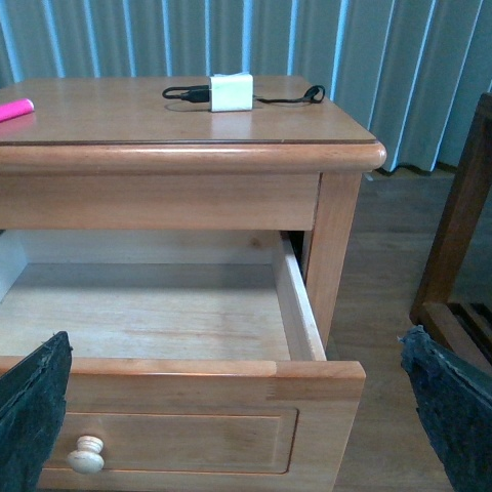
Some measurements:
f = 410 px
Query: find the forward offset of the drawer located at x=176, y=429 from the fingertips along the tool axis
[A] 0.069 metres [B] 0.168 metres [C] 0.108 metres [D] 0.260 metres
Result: C
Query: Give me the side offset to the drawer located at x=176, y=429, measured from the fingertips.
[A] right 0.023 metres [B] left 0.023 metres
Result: B
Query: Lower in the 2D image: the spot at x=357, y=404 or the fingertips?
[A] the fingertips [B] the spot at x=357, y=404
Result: B
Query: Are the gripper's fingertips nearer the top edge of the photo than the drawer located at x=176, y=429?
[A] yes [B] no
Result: A
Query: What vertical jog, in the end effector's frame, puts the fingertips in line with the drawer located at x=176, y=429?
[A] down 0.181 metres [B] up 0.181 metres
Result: A
